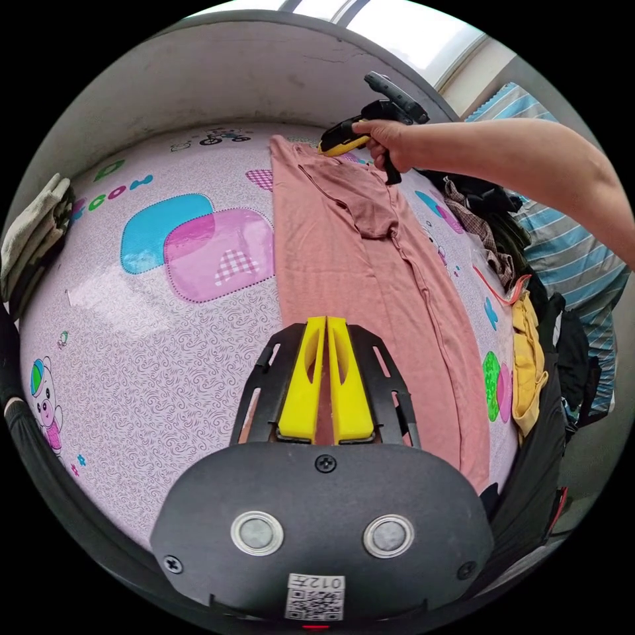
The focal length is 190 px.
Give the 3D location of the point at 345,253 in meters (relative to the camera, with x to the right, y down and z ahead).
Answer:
(0.030, -0.081, 0.208)

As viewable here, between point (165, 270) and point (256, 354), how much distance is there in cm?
12.4

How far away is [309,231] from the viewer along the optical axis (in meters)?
0.201

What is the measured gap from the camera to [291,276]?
0.566 ft

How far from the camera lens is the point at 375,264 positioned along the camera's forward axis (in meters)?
0.223

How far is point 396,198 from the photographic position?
312 mm

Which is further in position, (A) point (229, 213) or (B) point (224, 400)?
(A) point (229, 213)

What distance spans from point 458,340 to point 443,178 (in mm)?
711

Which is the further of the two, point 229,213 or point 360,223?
point 360,223

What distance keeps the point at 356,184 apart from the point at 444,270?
22.1 centimetres

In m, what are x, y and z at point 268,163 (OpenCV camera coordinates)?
(-0.089, -0.278, 0.248)

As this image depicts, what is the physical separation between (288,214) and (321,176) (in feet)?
0.416

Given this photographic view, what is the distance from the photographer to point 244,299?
0.156 meters

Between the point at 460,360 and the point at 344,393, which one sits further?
the point at 460,360

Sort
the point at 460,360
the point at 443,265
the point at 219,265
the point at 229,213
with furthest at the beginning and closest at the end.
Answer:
1. the point at 443,265
2. the point at 460,360
3. the point at 229,213
4. the point at 219,265

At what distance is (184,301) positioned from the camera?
13.6 cm

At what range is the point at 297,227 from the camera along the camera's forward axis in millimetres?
198

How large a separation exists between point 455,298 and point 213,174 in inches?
16.79

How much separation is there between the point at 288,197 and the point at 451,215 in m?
0.597

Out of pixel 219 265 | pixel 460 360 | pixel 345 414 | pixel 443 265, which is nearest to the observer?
pixel 345 414

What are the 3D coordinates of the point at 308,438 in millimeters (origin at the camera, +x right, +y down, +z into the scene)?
(-4, 43, 61)

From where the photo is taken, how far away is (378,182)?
1.056ft

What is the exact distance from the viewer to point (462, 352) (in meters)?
0.220
